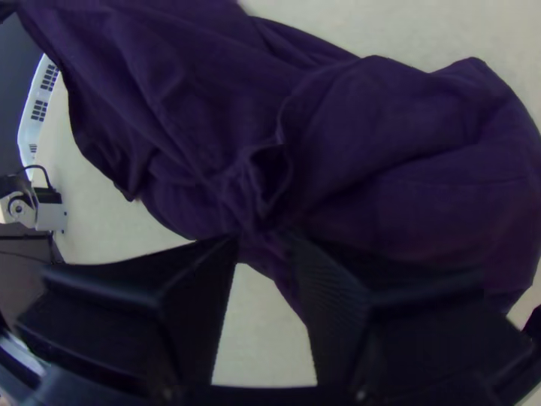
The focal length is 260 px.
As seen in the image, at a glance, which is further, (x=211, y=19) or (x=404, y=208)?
(x=211, y=19)

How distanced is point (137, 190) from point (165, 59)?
0.428ft

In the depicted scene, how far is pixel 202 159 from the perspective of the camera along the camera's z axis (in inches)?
6.67

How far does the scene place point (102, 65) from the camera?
0.174 m

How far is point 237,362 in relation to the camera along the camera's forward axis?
217mm

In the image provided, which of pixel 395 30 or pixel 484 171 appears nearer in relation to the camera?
pixel 484 171

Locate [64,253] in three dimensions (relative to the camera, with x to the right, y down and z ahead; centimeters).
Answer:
(-38.9, 11.1, 36.9)

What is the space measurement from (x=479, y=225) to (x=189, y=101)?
21.2 cm

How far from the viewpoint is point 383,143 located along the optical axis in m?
0.135

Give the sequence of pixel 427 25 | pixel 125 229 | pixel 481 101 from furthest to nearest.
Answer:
1. pixel 125 229
2. pixel 427 25
3. pixel 481 101

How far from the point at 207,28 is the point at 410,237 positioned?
215 millimetres

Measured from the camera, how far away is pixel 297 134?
0.153 m

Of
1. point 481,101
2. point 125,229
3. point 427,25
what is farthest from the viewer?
point 125,229

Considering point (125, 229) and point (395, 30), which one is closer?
point (395, 30)

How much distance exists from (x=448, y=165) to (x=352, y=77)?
0.082 meters

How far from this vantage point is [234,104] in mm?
166

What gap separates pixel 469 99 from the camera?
0.116m

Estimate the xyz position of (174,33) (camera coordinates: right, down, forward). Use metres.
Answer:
(-0.080, -0.138, 0.169)

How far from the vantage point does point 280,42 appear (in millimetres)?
166

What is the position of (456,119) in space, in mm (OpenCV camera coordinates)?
(115, -47, 122)

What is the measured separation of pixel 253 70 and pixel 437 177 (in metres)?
0.141

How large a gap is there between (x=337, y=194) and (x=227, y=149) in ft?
0.253

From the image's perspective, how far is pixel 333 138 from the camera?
5.70 inches
